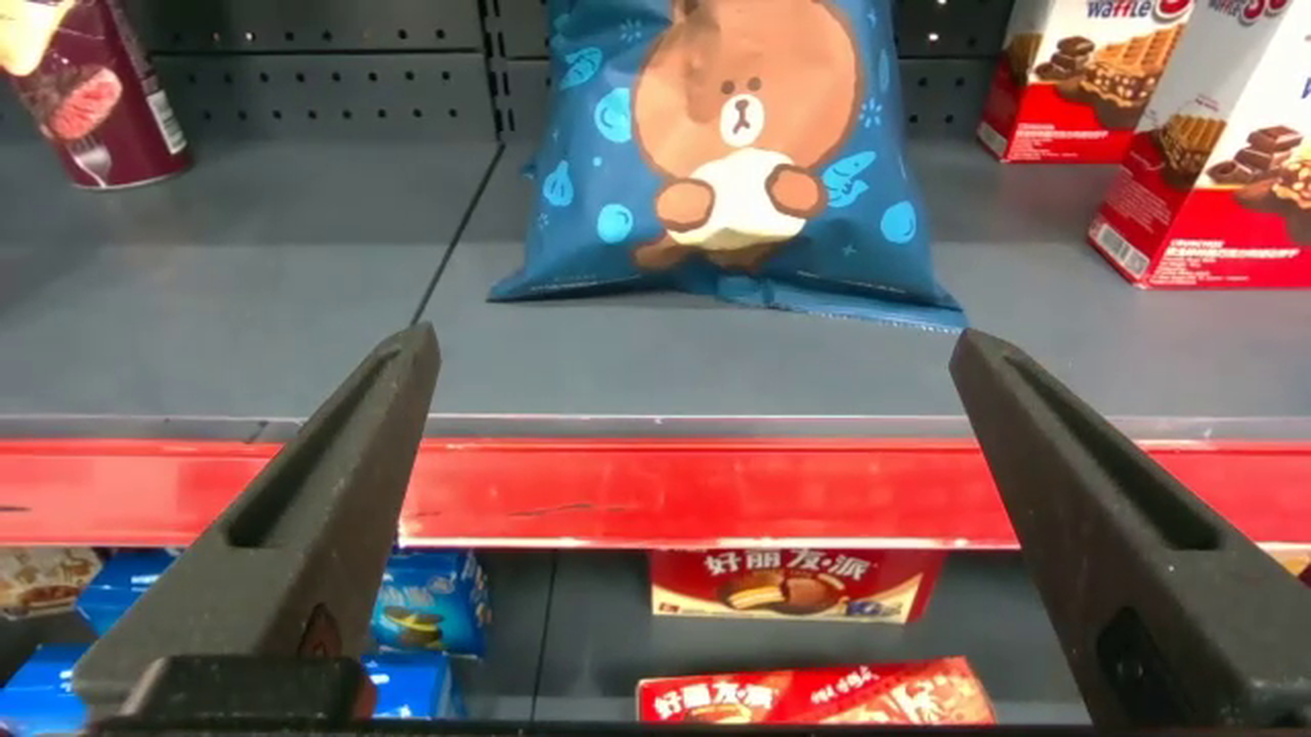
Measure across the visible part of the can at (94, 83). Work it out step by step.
True span ≈ 6.6 cm
Edge pixels: (34, 114), (145, 58)
Span in pixels = sqrt((145 - 34)^2 + (114 - 58)^2) = 124 px
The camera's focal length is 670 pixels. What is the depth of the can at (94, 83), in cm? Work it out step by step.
Depth = focal length * true span / span in pixels = 670 * 6.6 / 124 = 35.7 cm
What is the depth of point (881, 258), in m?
0.274
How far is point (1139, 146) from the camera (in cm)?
30.5
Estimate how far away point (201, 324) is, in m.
0.294
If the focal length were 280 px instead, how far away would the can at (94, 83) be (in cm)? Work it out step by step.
Depth = focal length * true span / span in pixels = 280 * 6.6 / 124 = 14.9 cm
